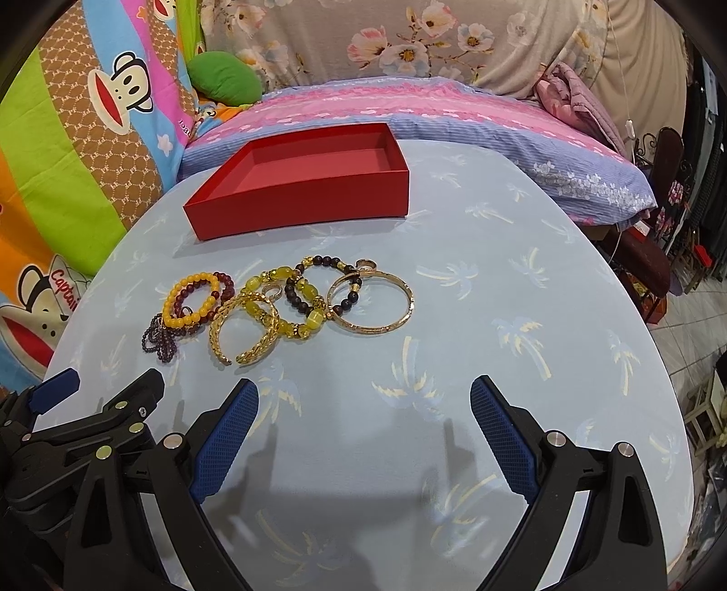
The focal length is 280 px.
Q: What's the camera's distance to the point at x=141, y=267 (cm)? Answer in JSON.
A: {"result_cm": 26.7}
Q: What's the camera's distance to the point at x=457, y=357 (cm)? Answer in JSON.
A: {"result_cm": 17.2}
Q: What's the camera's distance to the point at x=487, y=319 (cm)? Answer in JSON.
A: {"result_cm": 18.8}
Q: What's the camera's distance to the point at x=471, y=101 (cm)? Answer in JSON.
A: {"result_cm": 72.0}
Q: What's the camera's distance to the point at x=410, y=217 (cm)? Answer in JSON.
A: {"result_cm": 27.6}
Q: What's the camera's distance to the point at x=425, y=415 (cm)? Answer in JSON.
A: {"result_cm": 14.9}
